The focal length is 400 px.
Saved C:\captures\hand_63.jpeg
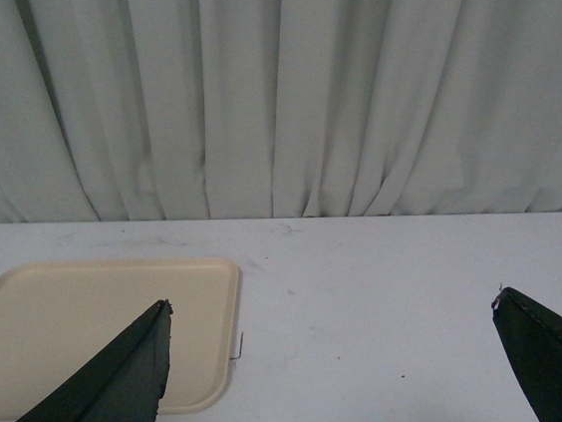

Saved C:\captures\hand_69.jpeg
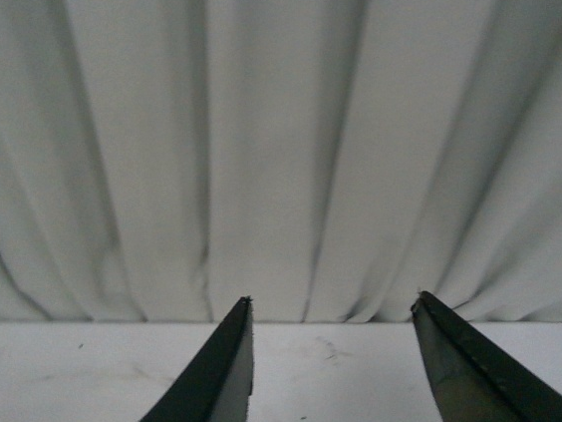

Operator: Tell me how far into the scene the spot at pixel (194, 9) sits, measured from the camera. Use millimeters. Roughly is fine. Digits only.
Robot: 235
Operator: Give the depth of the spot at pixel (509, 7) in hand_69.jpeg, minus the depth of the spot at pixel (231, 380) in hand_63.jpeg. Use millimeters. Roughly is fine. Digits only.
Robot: -148
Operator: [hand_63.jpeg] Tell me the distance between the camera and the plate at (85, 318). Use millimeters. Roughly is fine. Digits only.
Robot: 468
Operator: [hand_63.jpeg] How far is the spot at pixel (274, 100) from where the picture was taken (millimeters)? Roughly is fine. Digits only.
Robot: 527
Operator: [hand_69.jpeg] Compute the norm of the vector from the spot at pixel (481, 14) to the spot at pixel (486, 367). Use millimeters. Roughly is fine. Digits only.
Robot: 217
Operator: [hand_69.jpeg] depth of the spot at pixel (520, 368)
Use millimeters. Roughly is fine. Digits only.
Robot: 66
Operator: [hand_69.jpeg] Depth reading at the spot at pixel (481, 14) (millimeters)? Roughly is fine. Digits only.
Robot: 219
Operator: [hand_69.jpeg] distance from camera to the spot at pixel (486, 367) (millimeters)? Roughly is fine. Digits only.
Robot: 70
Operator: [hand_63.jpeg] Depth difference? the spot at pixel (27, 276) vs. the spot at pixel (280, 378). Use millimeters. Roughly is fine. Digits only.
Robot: 143
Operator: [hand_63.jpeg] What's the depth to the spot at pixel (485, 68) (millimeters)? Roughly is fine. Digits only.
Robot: 516
